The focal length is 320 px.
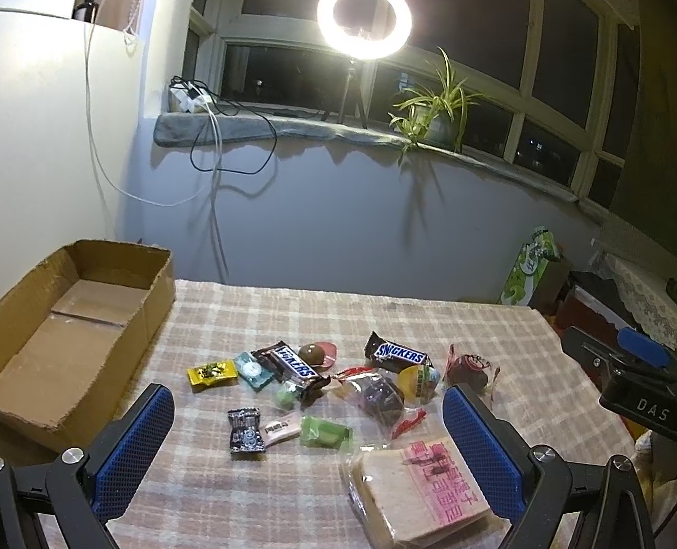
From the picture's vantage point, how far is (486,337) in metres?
0.43

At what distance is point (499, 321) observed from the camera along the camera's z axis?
469 mm

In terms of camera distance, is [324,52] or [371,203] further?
[324,52]

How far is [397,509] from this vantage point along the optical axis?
0.17 metres

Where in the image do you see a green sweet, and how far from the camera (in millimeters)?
[326,433], 247 millimeters

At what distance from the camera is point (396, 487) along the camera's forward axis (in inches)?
7.31

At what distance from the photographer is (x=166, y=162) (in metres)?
0.67

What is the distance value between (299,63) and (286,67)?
6.5cm

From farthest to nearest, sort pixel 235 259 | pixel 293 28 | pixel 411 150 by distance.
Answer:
pixel 293 28
pixel 235 259
pixel 411 150

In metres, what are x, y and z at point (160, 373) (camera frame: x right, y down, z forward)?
(-0.170, 0.094, 0.266)

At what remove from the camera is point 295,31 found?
1.13 m

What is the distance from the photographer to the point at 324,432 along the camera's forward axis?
0.25 m

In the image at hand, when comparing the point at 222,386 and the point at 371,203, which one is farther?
the point at 371,203

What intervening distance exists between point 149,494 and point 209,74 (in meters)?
1.50

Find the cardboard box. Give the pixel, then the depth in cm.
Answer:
(52, 343), 24.4 cm

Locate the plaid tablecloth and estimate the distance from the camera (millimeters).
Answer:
[263,521], 172 millimeters

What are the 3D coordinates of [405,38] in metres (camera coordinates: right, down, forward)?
(0.208, -0.676, 0.734)

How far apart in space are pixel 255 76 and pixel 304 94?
0.24 m

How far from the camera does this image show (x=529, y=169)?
166.6cm

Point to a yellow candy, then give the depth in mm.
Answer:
[211, 375], 272 mm

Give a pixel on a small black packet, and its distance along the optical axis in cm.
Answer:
(245,430), 23.0 cm

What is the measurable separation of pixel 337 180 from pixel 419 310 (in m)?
0.44
